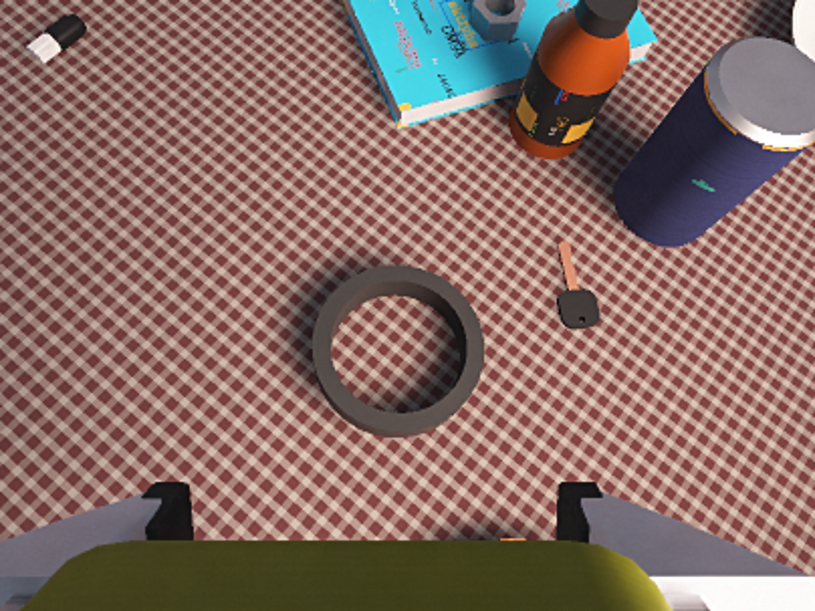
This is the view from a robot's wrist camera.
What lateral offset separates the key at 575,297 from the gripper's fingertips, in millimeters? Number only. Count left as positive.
-109
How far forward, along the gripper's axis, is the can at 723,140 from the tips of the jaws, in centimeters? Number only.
19.4
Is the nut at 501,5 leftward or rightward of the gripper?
right
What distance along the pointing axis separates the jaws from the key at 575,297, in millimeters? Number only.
256
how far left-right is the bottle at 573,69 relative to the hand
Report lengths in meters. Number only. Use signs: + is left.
-0.097
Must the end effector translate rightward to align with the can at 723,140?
yes
